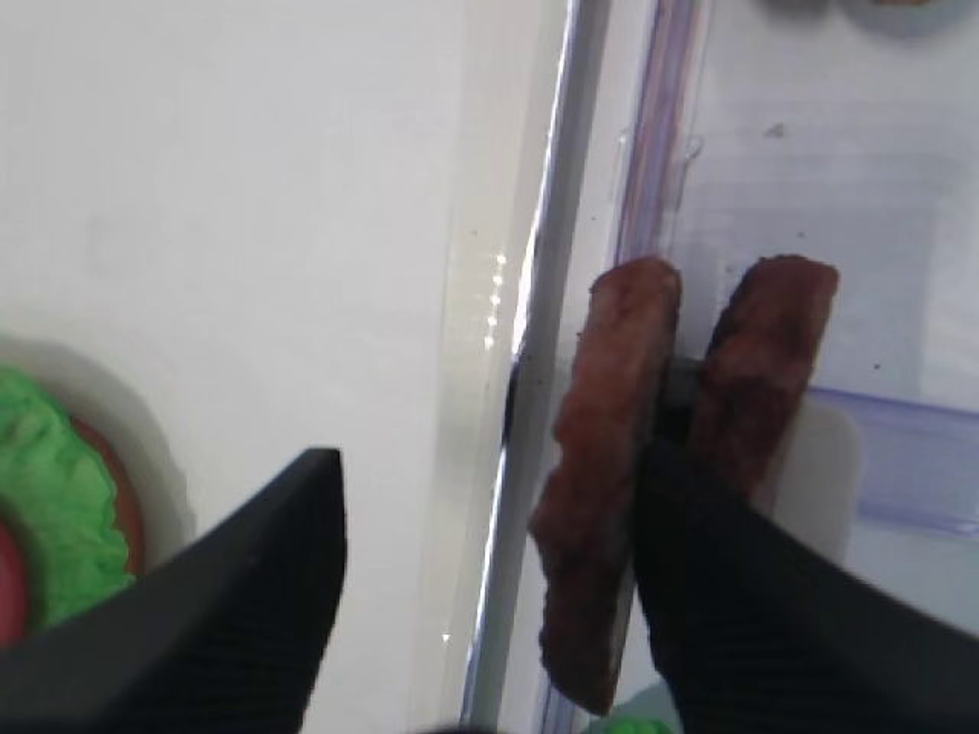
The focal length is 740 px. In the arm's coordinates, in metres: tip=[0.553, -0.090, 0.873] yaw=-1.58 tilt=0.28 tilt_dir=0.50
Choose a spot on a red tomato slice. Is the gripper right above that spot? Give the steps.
Red tomato slice: at (11, 565)
Spot straight below the gripper: (534, 389)
Offset right in the image ~ -0.144 m
Offset up in the image ~ -0.048 m
Image right, in the arm's axes = (cos(yaw), sin(yaw)) = (cos(-1.58), sin(-1.58)) = (-0.009, -1.000)
Image up, in the arm's axes = (-sin(yaw), cos(yaw)) = (1.000, -0.009)
Move = offset right * image right + offset up * image up = -0.144 * (-0.009, -1.000) + (-0.048) * (1.000, -0.009) = (-0.047, 0.144) m
Target = tip + move = (0.553, -0.090) + (-0.047, 0.144) = (0.506, 0.054) m
Distance to move = sqrt((-0.047)**2 + 0.144**2) = 0.151 m
Lined up (within 0.02 m)? 0.151 >= 0.02, so no
